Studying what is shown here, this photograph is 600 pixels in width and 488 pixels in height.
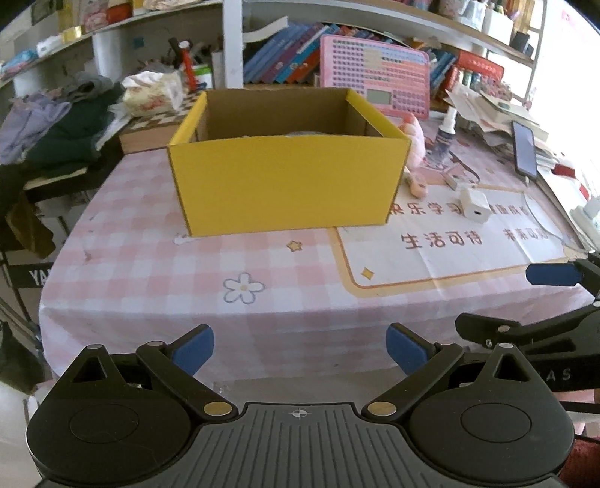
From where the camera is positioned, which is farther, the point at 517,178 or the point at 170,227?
the point at 517,178

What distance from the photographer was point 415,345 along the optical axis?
103 millimetres

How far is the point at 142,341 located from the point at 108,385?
24.2 cm

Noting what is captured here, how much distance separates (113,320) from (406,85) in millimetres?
817

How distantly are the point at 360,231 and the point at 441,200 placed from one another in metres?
0.172

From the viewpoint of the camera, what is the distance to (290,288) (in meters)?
0.272

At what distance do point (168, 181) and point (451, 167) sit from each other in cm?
51.8

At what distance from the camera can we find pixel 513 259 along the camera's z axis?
12.57 inches

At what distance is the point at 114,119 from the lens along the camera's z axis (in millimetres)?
464

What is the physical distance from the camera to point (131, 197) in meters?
0.362

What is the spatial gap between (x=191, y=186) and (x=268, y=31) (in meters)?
0.561

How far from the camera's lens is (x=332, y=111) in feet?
1.357

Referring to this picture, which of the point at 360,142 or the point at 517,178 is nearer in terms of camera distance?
the point at 360,142

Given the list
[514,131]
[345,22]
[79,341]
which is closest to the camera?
[79,341]

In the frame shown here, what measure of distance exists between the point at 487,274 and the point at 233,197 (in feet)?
1.037

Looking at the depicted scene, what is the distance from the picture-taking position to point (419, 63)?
0.592 m

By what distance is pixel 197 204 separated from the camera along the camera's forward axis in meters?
0.277

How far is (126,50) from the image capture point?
60.7 centimetres

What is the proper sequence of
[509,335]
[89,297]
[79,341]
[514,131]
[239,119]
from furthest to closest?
[514,131], [239,119], [79,341], [89,297], [509,335]

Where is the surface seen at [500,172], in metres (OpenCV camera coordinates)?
(0.461, -0.203, 0.509)

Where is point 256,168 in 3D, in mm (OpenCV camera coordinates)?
(-43, -88, 256)

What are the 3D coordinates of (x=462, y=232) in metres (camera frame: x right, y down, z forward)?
(0.225, -0.038, 0.346)

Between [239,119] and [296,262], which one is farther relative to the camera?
[239,119]
